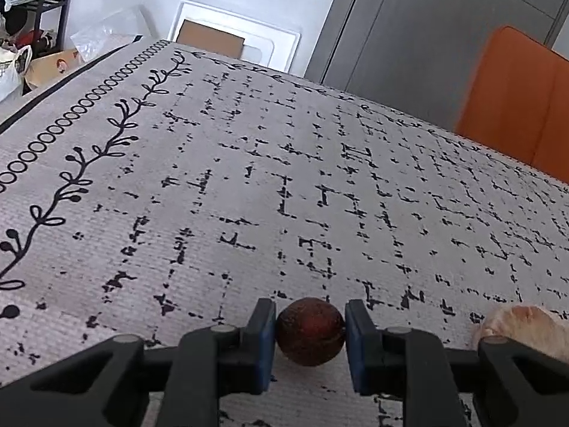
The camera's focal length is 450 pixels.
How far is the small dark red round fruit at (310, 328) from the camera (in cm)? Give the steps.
Physical size ≈ 2.2 cm
Edge pixels: (310, 297), (310, 366)
Size in pixels = 366 - 297 = 69 px
Depth = focal length · physical size / size in pixels = 450 · 2.2 / 69 = 14.3 cm
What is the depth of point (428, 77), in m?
1.631
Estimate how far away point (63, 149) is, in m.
0.213
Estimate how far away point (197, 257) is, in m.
0.182
